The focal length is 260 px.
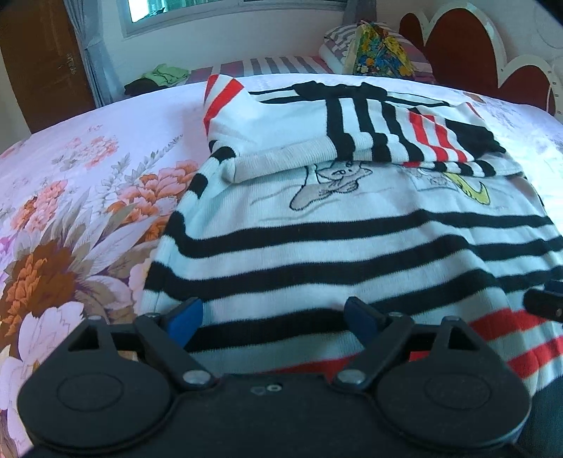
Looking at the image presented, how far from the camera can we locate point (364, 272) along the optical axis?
15.8 centimetres

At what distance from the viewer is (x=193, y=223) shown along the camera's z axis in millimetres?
179

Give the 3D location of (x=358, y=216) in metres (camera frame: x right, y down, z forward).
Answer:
(0.061, -0.017, 0.186)

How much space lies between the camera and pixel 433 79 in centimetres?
97.2

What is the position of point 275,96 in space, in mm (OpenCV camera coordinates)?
(-1, -206, 334)

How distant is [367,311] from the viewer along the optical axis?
0.358 feet

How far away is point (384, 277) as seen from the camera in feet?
0.504

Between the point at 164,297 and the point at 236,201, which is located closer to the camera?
the point at 164,297

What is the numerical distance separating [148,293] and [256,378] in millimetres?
99

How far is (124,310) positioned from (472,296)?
23.0 cm

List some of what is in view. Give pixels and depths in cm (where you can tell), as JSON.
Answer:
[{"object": "small white sweater", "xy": [352, 243], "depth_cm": 17.0}, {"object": "red headboard", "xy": [468, 53]}, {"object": "floral bedsheet", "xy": [70, 218], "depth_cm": 20.6}, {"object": "wooden door", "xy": [39, 60]}, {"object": "colourful pillow", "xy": [380, 53], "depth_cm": 94.3}]

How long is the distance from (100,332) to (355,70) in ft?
4.518

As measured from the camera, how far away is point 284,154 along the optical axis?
0.199 metres

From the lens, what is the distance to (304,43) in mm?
1385

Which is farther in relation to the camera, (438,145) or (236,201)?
(438,145)

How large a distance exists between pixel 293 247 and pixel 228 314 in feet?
0.196

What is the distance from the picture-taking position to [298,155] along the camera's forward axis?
199 millimetres

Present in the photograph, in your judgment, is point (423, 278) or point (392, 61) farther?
point (392, 61)
